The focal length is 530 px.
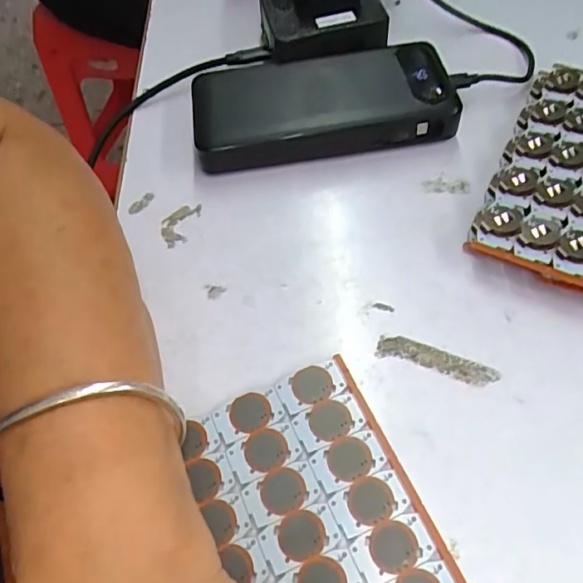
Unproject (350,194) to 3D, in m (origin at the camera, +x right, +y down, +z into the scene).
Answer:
(0.035, -0.059, 0.319)

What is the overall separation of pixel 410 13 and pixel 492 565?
41.5cm

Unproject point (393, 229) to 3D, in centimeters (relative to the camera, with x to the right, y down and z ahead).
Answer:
(5.7, -3.5, 29.4)

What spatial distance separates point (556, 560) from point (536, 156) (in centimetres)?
20.4

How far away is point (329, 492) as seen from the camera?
0.21 meters

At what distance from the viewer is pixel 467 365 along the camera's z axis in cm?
24.4

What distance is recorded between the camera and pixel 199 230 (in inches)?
11.83

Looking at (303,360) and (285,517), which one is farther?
(303,360)

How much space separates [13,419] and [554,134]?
12.04 inches

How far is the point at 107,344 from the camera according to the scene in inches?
7.76

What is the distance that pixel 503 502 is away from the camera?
8.30 inches

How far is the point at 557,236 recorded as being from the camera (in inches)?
10.20

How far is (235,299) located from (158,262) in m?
0.05

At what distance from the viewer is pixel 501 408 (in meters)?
0.23

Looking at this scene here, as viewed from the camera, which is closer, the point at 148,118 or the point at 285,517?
the point at 285,517

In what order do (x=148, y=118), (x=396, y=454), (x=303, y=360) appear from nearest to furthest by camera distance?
(x=396, y=454), (x=303, y=360), (x=148, y=118)

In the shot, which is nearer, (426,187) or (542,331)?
(542,331)

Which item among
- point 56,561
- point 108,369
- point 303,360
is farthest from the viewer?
point 303,360

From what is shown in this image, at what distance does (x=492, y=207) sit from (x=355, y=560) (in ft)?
0.60

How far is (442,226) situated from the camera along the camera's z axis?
295 mm

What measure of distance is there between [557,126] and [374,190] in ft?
0.36

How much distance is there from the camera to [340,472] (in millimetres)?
218

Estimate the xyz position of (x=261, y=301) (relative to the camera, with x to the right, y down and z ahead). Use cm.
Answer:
(-1.6, 0.5, 27.1)
